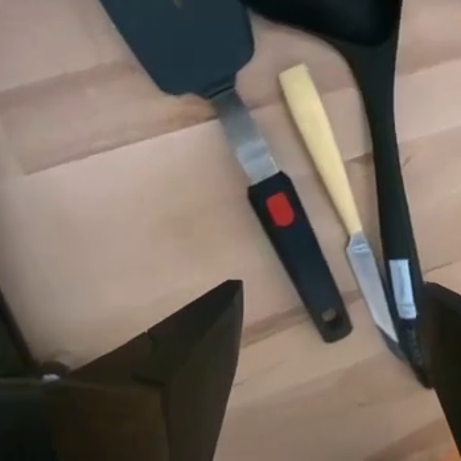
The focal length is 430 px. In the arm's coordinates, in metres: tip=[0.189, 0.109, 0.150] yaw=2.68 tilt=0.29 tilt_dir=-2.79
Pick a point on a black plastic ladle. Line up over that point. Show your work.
Black plastic ladle: at (348, 13)
Where the gripper would land: (264, 222)
Error right in the image ~ 0.048 m
Error up in the image ~ 0.119 m
Image right, in the arm's axes = (cos(yaw), sin(yaw)) = (cos(2.68), sin(2.68)) = (-0.895, 0.445)
Image up, in the arm's axes = (-sin(yaw), cos(yaw)) = (-0.445, -0.895)
Move = error right * image right + error up * image up = 0.048 * (-0.895, 0.445) + 0.119 * (-0.445, -0.895) = (-0.096, -0.085) m
Goal = tip + move = (0.189, 0.109) + (-0.096, -0.085) = (0.093, 0.024) m
Distance to move = sqrt((-0.096)**2 + (-0.085)**2) = 0.128 m
Lined up before moving (within 0.02 m)? 0.128 >= 0.02, so no
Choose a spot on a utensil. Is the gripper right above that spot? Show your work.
Utensil: at (186, 32)
Where the gripper would land: (264, 222)
Error right in the image ~ -0.041 m
Error up in the image ~ 0.105 m
Image right, in the arm's axes = (cos(yaw), sin(yaw)) = (cos(2.68), sin(2.68)) = (-0.895, 0.445)
Image up, in the arm's axes = (-sin(yaw), cos(yaw)) = (-0.445, -0.895)
Move = error right * image right + error up * image up = -0.041 * (-0.895, 0.445) + 0.105 * (-0.445, -0.895) = (-0.010, -0.112) m
Goal = tip + move = (0.189, 0.109) + (-0.010, -0.112) = (0.179, -0.003) m
Distance to move = sqrt((-0.010)**2 + (-0.112)**2) = 0.112 m
Lined up (within 0.02 m)? 0.112 >= 0.02, so no
